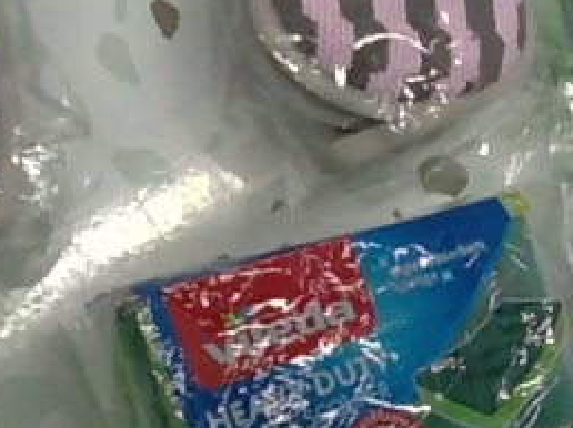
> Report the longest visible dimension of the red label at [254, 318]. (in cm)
5.0
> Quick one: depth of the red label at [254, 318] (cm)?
21.2
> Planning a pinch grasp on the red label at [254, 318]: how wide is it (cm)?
2.6
